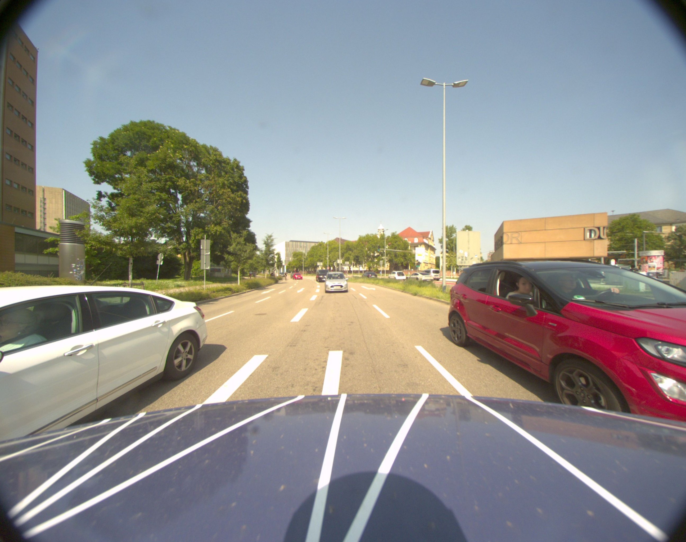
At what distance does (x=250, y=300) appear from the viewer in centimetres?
1510

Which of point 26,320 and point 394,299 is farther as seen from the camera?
point 394,299

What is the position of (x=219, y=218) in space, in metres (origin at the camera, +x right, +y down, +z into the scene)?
(-15.74, -6.97, 30.32)

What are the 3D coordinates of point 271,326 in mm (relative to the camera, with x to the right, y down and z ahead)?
(-2311, 1673, 7594)

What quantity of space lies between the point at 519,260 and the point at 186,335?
3811cm

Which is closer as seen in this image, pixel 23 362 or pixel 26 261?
pixel 23 362

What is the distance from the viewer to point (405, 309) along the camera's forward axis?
10.1 meters

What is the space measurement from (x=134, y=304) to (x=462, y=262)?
38.2 ft

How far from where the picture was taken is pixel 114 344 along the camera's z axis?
263 centimetres

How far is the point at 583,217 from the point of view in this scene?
26.3 meters

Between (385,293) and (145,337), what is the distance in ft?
50.7

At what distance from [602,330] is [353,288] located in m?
20.5

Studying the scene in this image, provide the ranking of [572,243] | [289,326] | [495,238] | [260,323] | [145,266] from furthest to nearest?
[495,238], [145,266], [572,243], [260,323], [289,326]

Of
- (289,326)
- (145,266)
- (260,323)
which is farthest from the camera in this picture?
(145,266)

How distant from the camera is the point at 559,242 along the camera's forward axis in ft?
89.3

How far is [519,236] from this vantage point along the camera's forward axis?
29.0m

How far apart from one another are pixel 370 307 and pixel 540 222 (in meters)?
28.6

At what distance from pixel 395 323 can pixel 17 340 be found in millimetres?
7041

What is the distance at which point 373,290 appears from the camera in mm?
19847

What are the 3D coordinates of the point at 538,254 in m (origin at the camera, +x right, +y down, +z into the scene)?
(22.67, -2.20, 28.10)

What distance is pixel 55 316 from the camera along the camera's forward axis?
227 centimetres

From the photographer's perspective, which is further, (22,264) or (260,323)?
(22,264)

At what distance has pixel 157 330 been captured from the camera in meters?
3.25
